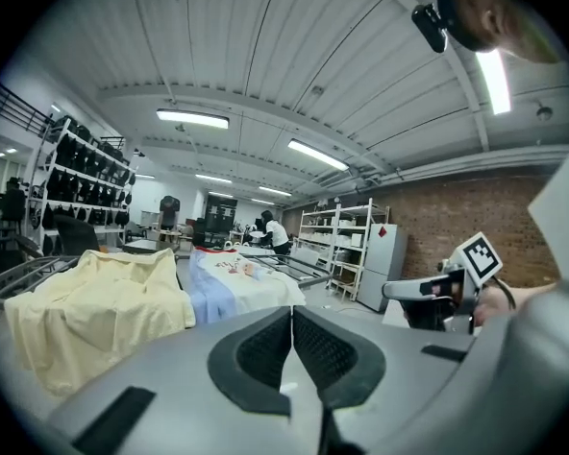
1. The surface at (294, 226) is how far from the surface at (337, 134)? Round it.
Roughly 4.3 m.
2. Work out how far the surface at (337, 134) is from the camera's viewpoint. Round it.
Somewhere near 2.2 m.
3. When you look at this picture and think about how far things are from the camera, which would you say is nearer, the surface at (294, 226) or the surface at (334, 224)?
Closer: the surface at (334, 224)
